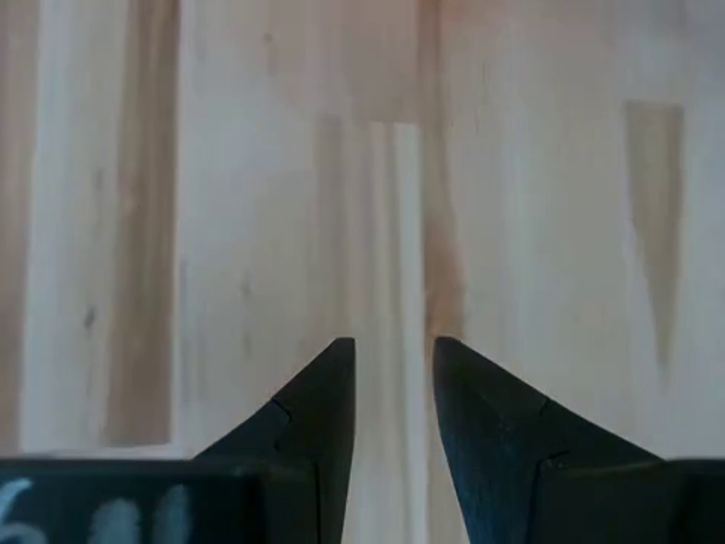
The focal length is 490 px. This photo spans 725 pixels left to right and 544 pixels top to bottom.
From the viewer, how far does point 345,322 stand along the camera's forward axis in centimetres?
17.4

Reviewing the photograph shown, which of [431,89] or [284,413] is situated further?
[431,89]

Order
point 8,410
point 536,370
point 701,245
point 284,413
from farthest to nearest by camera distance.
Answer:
point 701,245 > point 536,370 > point 8,410 > point 284,413

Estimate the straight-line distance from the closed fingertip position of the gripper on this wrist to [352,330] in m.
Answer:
0.066

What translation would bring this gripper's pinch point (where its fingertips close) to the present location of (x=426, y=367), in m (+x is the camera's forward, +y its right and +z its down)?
(0.070, 0.015, 0.015)

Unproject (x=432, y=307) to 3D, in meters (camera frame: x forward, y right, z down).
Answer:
(0.182, 0.026, 0.013)

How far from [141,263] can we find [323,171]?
0.230ft

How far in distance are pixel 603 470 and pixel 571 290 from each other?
162 millimetres

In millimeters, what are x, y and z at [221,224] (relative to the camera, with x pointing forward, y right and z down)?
(167, -48, -16)

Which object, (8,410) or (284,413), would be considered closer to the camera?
(284,413)

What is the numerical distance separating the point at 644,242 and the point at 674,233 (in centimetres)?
1.7

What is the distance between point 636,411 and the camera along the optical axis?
0.199 m

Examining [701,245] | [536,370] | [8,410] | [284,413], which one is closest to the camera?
[284,413]

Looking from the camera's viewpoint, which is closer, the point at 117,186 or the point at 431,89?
the point at 117,186

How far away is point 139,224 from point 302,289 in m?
0.058

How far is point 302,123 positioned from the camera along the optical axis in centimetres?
17.7

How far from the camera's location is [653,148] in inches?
8.41

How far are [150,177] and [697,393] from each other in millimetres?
233

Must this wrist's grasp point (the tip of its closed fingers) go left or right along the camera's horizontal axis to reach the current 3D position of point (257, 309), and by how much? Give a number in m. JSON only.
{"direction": "left", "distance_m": 0.045}

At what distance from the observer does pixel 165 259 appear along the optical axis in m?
0.162

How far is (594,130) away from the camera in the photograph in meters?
0.207

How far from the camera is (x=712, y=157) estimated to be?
0.221 metres

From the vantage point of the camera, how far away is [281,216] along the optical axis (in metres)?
0.172

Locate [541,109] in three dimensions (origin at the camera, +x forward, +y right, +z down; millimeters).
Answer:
(202, 73, -67)

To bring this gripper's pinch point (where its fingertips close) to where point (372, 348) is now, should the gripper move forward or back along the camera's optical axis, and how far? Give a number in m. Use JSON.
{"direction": "forward", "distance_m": 0.066}

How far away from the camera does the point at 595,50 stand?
211 millimetres

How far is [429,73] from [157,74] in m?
0.100
